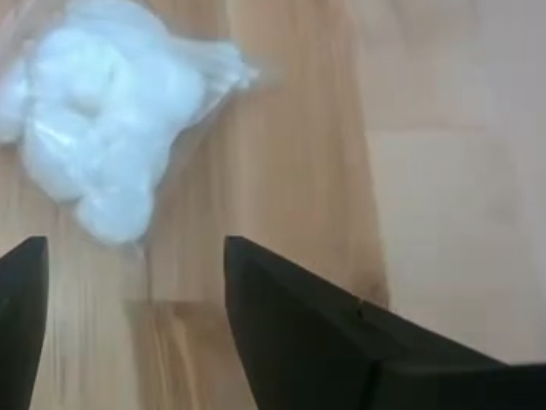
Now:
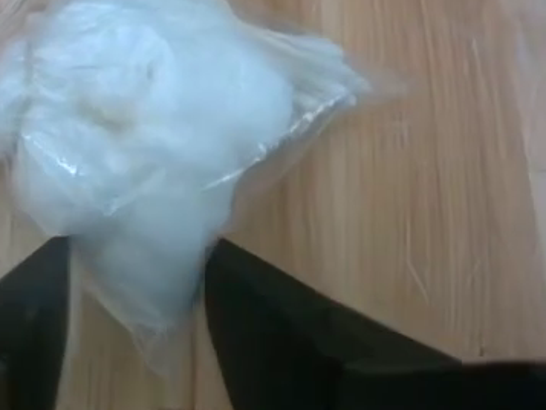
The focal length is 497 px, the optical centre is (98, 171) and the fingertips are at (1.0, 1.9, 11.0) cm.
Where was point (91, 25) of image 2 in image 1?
[68, 46]
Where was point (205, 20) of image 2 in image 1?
[146, 38]
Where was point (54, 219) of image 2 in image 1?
[53, 180]
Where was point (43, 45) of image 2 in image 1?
[38, 61]
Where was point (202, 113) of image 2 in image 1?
[146, 100]
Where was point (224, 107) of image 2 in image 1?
[159, 95]
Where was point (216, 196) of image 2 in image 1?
[156, 152]
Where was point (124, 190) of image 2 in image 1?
[99, 155]
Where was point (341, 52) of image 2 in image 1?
[239, 53]
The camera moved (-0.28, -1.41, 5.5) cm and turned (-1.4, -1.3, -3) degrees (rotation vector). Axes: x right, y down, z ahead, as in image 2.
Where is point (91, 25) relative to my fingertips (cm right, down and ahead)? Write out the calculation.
Match in image 1: (68, 46)
Lens distortion: small
Without the rotation = (68, 46) rotated by (1.4, 1.3, 3) degrees = (86, 32)
Parallax in y = 32 - 25 = 7 px, too small to triangulate
Depth by eye: about 11.6 cm
Right of the camera = (x - centre x) * depth / focal length = (91 - 98) * 11.6 / 497 = -0.2 cm
Down from the camera = (y - centre y) * depth / focal length = (25 - 171) * 11.6 / 497 = -3.4 cm
From the fingertips = (right, down, depth) - fingertips = (-0.2, -3.4, 11.6) - (1.0, 1.9, 11.0) = (-1.2, -5.3, 0.6) cm
Is that point where the fingertips would close? no
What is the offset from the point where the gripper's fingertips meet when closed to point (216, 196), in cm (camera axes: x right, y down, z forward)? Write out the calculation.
Match in image 1: (156, 152)
Lens distortion: small
Without the rotation = (156, 152) rotated by (1.4, 1.3, 3) degrees = (169, 143)
Parallax in y = 143 - 196 = -53 px
Pixels from centre = 143 - 171 = -28 px
Depth = (focal length * move down - pixels from centre * move ahead) / parallax = (497 * (-1.41) - (-28) * 5.5) / (-53) = (-700.77 - (-154)) / (-53) = -546.77 / (-53) = 10.3 cm
Right of the camera = (x - centre x) * depth / focal length = (216 - 98) * 10.3 / 497 = 2.4 cm
Down from the camera = (y - centre y) * depth / focal length = (196 - 171) * 10.3 / 497 = 0.5 cm
From the fingertips = (right, down, depth) - fingertips = (2.4, 0.5, 10.3) - (1.0, 1.9, 11.0) = (1.4, -1.4, -0.7) cm
Is that point where the fingertips would close? maybe
